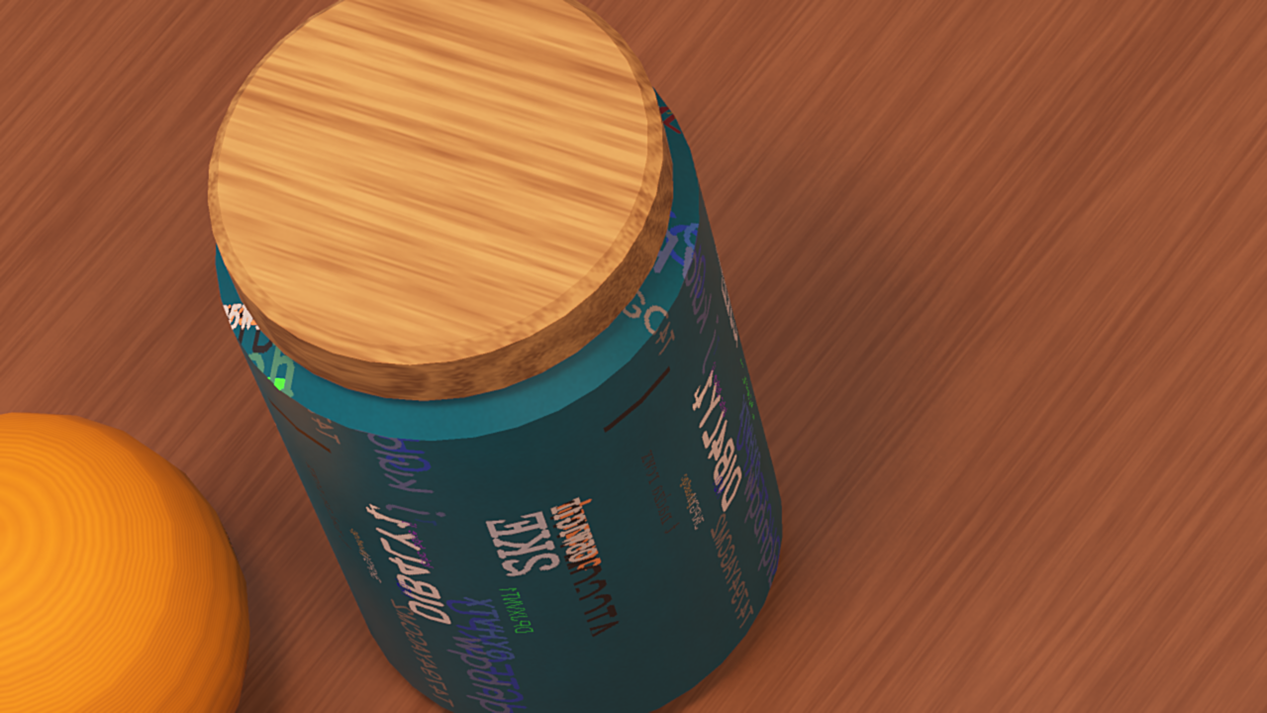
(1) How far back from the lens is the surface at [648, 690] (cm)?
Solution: 76.2 cm
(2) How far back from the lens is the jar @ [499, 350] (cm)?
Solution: 66.4 cm
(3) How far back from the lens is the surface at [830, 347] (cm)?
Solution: 80.6 cm
